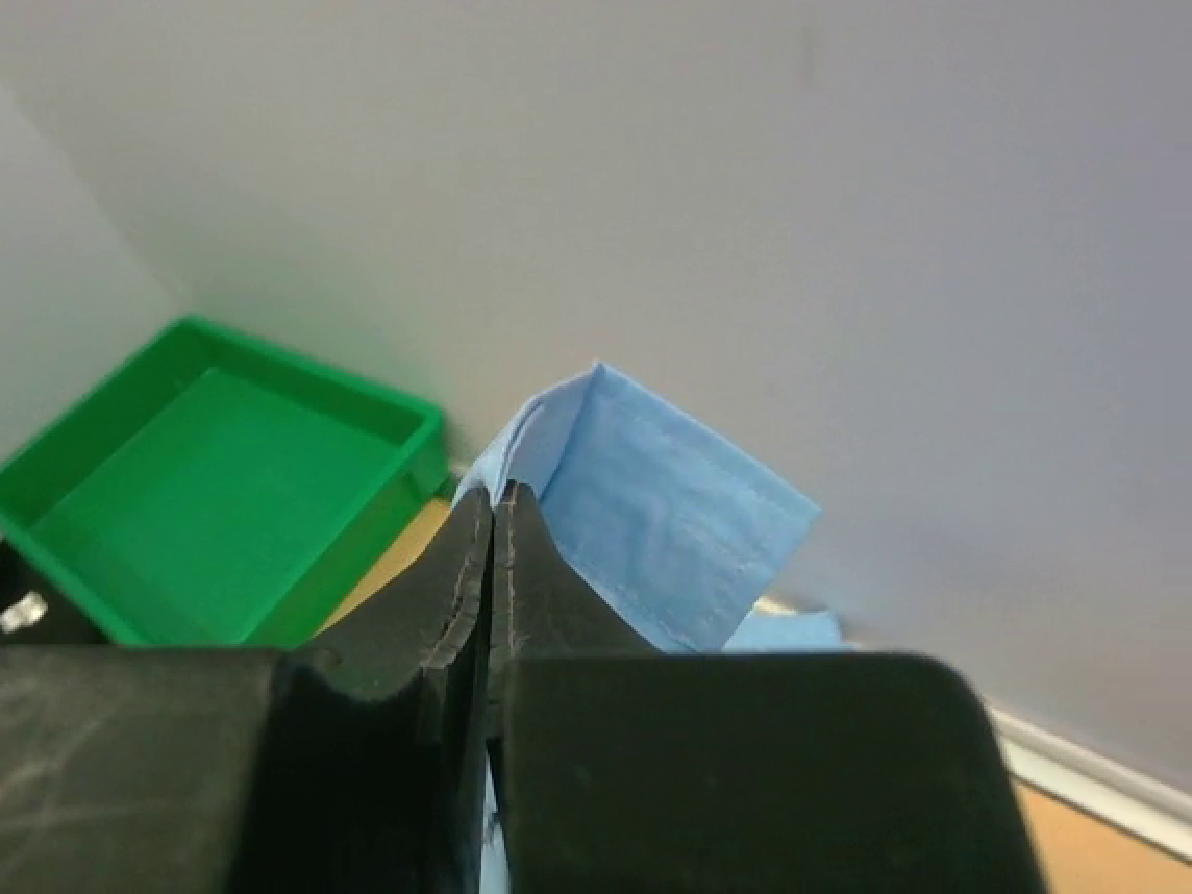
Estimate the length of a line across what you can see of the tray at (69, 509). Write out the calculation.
Actual size ≈ 23.9 cm
Opposite edges: (87, 616), (338, 369)
Size in pixels = √((338 - 87)² + (616 - 369)²) = 352 px
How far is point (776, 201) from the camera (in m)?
0.269
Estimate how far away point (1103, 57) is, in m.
0.182
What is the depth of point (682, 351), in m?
0.359
